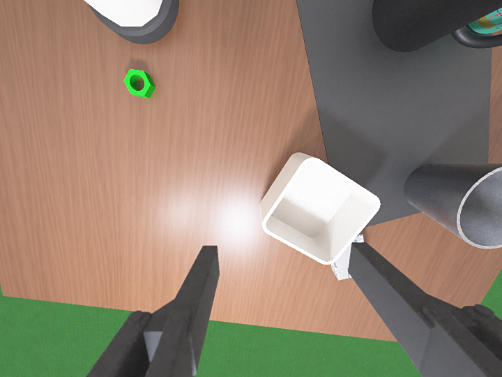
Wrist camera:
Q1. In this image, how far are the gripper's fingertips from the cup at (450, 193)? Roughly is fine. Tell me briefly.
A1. 20 cm away.

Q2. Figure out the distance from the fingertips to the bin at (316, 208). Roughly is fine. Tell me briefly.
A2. 17 cm away.

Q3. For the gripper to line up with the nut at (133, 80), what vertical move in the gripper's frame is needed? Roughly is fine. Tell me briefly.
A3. A correction of 14 cm up.

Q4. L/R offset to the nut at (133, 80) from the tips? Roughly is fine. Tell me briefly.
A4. It's 16 cm left.

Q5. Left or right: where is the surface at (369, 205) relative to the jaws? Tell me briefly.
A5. That's right.

